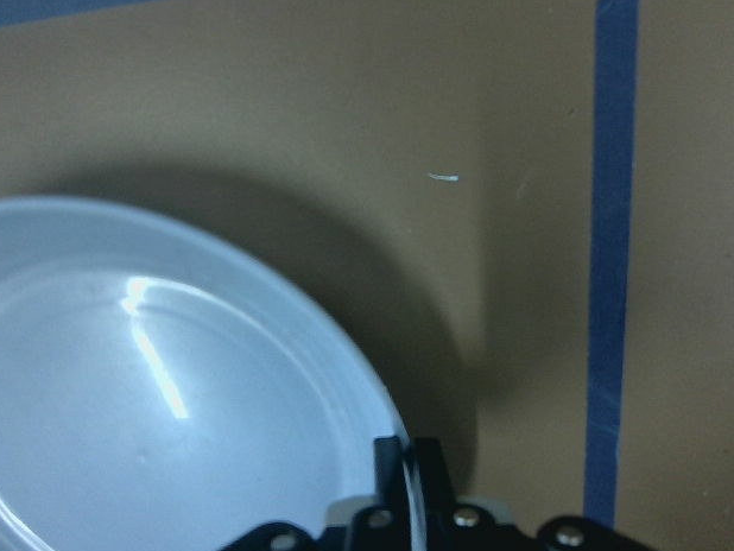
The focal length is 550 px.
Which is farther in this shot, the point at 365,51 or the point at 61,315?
the point at 61,315

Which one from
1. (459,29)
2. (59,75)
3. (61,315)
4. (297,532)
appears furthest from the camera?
(61,315)

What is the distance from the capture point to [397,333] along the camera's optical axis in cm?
16.9

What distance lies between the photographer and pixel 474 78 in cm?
14.2

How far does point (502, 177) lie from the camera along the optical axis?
0.15 metres

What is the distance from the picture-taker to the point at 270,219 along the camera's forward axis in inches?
6.43

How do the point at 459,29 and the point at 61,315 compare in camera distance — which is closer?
the point at 459,29

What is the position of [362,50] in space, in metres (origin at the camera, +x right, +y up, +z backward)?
(-0.001, 0.059, -0.144)

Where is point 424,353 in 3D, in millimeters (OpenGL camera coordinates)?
(18, -24, -170)

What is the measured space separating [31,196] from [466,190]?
134 millimetres

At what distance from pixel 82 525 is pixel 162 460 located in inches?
1.88

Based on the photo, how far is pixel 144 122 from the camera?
0.16 meters

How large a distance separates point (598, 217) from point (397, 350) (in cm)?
6.9

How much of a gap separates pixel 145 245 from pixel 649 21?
14.9 centimetres

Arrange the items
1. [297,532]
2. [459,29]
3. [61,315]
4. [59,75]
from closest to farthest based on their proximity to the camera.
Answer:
[297,532]
[459,29]
[59,75]
[61,315]

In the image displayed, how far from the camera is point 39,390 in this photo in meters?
0.19

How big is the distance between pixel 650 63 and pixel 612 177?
29 mm

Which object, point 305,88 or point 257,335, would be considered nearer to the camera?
point 305,88

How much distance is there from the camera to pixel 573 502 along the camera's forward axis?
0.591 ft

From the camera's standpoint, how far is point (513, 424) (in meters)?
0.17

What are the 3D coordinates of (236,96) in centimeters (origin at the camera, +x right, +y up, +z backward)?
(-3.6, 5.0, -15.3)

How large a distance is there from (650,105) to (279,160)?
0.10 metres

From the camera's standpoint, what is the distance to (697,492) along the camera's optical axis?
0.17 m
